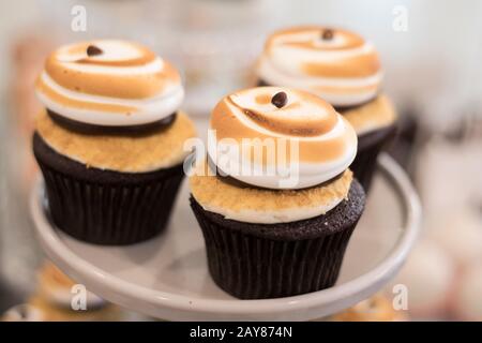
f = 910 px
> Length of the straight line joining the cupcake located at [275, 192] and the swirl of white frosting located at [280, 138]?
2.2 centimeters.
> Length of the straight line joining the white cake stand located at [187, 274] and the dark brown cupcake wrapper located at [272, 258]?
4.3 centimeters.
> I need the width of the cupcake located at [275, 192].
6.8 centimeters.
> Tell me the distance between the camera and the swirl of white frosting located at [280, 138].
34.8 centimeters.
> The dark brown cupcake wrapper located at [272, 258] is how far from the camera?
36.9 centimeters.
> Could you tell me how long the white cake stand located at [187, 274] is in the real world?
15.0 centimeters.
